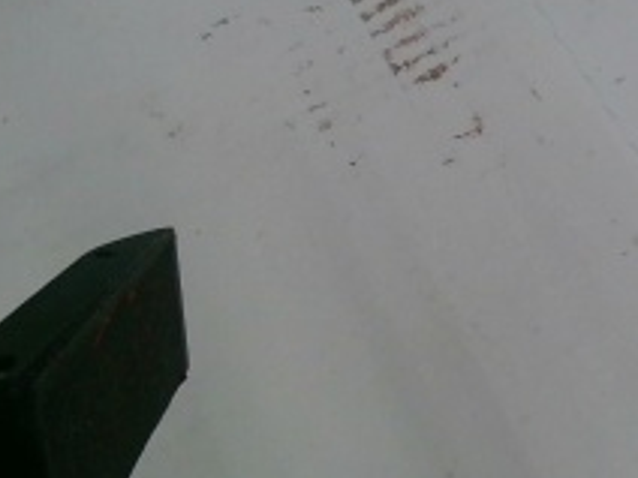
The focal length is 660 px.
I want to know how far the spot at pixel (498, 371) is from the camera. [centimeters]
~25 centimeters
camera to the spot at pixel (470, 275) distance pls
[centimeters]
~27 centimeters
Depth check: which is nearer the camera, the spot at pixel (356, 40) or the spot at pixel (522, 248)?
the spot at pixel (522, 248)
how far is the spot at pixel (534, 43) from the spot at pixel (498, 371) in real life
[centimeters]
~15 centimeters
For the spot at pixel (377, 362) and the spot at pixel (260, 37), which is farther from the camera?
the spot at pixel (260, 37)
